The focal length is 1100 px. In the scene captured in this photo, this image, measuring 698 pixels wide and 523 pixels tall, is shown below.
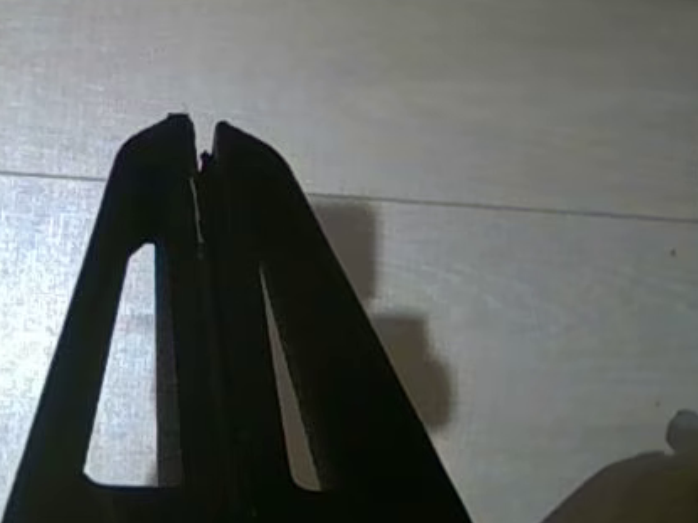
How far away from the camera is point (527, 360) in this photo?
63.8 centimetres

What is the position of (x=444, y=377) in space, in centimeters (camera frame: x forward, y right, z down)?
(62.8, 4.9, 6.2)

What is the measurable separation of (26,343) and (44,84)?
144 millimetres

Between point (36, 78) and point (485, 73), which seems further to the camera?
point (485, 73)

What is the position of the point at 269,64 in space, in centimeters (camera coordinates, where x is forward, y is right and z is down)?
(61.2, -4.5, -11.0)

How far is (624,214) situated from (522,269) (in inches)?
2.56

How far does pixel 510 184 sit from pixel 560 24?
0.094 meters

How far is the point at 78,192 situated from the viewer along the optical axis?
1.932 ft

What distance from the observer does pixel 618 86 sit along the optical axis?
651mm

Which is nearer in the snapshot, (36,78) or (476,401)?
(36,78)

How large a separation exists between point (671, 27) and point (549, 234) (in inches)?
5.34

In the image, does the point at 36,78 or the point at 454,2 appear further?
the point at 454,2

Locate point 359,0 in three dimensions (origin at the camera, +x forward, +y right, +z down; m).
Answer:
(0.623, 0.004, -0.147)

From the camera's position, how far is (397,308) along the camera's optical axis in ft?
2.050

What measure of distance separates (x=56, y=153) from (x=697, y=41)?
1.189ft

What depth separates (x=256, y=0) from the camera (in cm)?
61.1

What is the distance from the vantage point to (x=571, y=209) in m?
0.645

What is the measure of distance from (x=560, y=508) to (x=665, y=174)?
0.193 meters

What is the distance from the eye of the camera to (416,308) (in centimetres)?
62.6

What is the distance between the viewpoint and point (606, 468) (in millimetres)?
644

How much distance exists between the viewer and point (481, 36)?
63.7 centimetres
